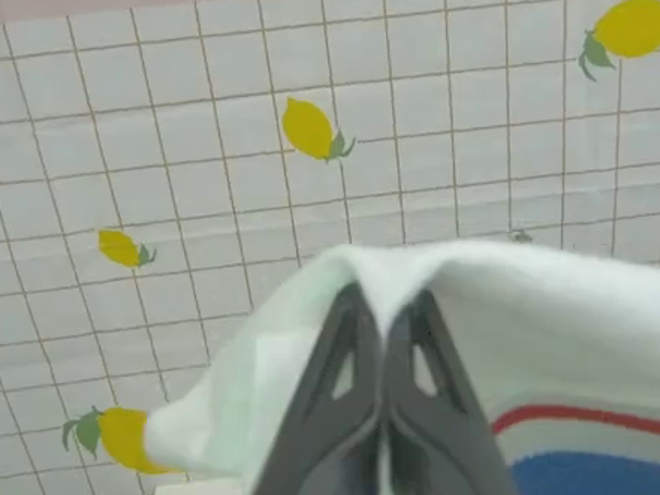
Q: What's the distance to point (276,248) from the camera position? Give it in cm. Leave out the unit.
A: 67.6
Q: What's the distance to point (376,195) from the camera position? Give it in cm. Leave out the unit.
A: 66.1
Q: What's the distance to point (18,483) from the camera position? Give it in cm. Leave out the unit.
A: 76.9
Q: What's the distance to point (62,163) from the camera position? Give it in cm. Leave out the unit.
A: 63.2
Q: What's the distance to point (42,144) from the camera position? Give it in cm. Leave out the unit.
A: 62.5
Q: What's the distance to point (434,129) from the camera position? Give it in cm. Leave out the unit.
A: 63.9
